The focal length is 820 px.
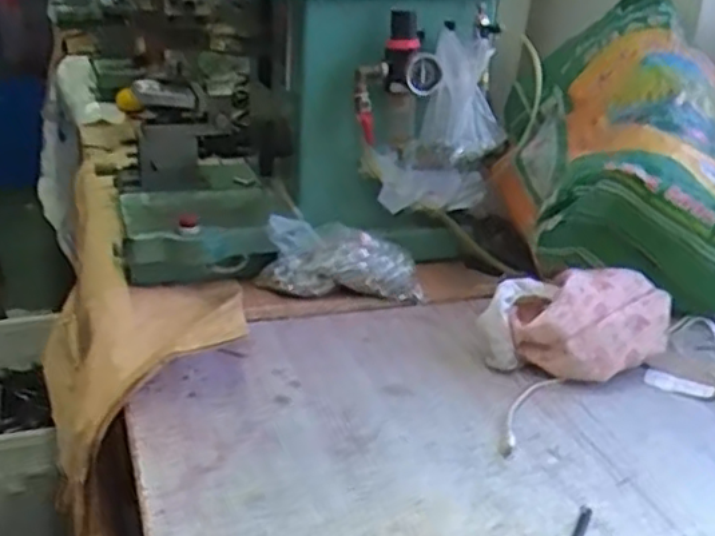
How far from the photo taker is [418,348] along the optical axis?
2.699ft

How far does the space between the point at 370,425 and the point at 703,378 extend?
1.069ft

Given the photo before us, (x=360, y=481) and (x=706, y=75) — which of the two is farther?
(x=706, y=75)

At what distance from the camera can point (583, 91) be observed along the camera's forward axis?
102.7 cm

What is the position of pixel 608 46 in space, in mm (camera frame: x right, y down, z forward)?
(318, -282, 1054)

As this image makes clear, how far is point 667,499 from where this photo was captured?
62.1 cm

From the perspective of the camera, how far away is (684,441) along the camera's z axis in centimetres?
69.3

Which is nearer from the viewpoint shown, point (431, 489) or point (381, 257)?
point (431, 489)

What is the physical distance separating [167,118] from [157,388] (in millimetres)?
447

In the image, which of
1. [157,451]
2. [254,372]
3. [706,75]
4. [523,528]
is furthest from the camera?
[706,75]

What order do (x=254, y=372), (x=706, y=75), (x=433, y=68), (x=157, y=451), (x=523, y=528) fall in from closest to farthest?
(x=523, y=528) → (x=157, y=451) → (x=254, y=372) → (x=433, y=68) → (x=706, y=75)

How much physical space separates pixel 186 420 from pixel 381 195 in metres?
0.363

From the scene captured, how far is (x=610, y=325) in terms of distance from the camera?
2.471 ft

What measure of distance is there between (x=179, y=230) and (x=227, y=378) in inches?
7.59

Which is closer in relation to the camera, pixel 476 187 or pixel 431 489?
pixel 431 489

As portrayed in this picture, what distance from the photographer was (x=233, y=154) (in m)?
1.411

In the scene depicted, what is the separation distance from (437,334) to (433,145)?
206 millimetres

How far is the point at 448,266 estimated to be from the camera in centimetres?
99.3

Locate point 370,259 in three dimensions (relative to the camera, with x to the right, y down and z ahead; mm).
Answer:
(14, -9, 903)

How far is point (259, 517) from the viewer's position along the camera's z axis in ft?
1.892

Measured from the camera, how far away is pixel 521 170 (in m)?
0.948

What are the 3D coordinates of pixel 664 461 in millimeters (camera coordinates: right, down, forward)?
(245, 155, 666)

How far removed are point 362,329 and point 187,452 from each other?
260mm
